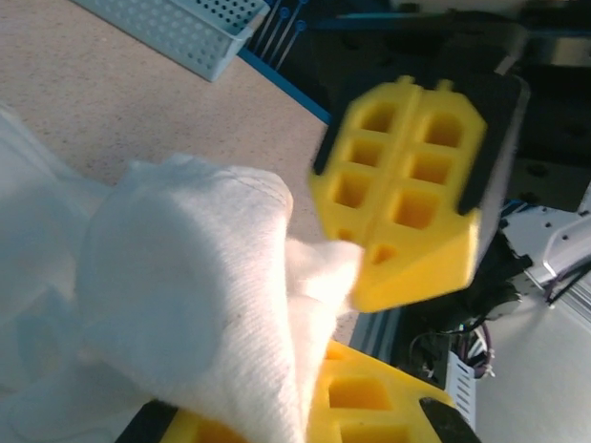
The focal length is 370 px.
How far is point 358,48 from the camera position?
0.129 meters

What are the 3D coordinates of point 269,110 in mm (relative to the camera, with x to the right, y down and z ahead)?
(-41, -179, 598)

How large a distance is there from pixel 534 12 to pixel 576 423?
598 millimetres

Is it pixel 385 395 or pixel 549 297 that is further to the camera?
pixel 549 297

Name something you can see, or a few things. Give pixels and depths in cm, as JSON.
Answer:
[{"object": "basket", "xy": [180, 20], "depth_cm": 50.1}, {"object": "t-shirt", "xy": [180, 297], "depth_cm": 6.5}]

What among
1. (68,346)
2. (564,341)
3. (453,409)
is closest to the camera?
(453,409)

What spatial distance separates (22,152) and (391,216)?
348mm

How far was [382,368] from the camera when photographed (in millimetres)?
73

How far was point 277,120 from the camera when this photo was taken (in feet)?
1.940

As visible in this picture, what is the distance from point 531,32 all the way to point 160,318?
0.123 meters

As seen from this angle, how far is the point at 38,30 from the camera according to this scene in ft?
1.456

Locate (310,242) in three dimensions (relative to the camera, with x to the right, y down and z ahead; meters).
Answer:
(0.019, 0.025, 0.454)

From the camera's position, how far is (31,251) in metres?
0.255

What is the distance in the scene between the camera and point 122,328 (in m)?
0.068

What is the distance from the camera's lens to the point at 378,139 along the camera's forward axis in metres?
0.105

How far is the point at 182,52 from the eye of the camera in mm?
532

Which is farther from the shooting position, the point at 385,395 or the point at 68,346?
the point at 68,346

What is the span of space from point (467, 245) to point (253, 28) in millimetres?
600
